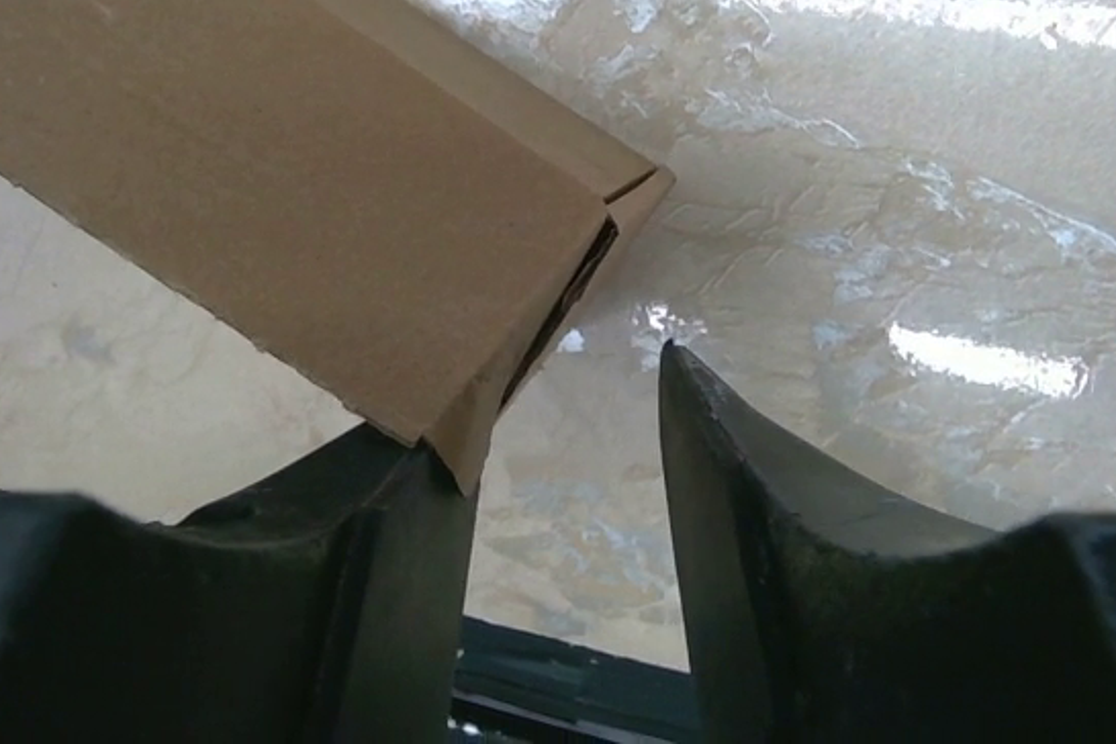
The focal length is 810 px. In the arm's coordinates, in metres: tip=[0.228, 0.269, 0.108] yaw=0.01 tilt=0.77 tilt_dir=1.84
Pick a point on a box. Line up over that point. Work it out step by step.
Box: at (215, 95)
Where the gripper would land: (647, 282)
Error right in the picture ≈ -0.047 m
Error up in the picture ≈ 0.047 m
Picture right, in the arm's axes = (cos(yaw), sin(yaw)) = (cos(0.01), sin(0.01)) = (1.000, 0.010)
Picture up, in the arm's axes = (-sin(yaw), cos(yaw)) = (-0.010, 1.000)
Move = error right * picture right + error up * picture up = -0.047 * (1.000, 0.010) + 0.047 * (-0.010, 1.000) = (-0.047, 0.047) m
Goal = tip + move = (0.228, 0.269) + (-0.047, 0.047) = (0.181, 0.316) m
Length of the move = sqrt((-0.047)^2 + 0.047^2) = 0.066 m
Lined up before moving (within 0.02 m)? 0.066 >= 0.02, so no
